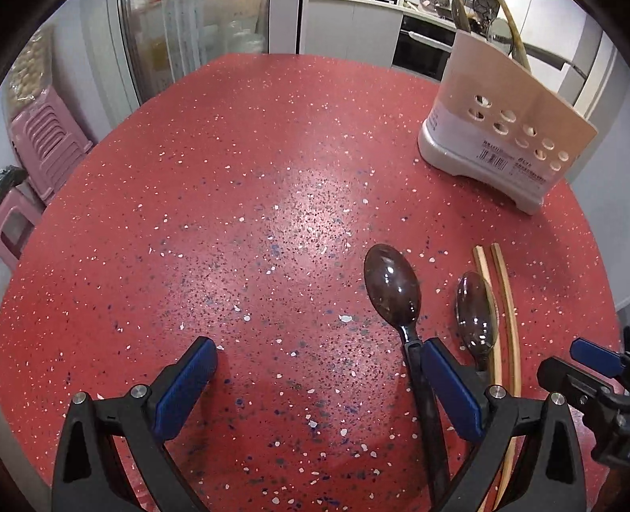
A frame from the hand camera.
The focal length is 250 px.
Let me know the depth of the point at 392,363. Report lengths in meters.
The camera sees the point at 392,363 at a depth of 0.111 m.

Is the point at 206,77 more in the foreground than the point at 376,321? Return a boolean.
False

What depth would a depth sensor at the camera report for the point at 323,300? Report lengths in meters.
In this image, the depth of the point at 323,300 is roughly 0.126 m.

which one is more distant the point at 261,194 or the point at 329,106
Of the point at 261,194 and the point at 329,106, the more distant from the viewpoint is the point at 329,106.

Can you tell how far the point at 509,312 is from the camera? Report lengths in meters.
The z-distance from the camera to the point at 509,312 is 0.122 m.

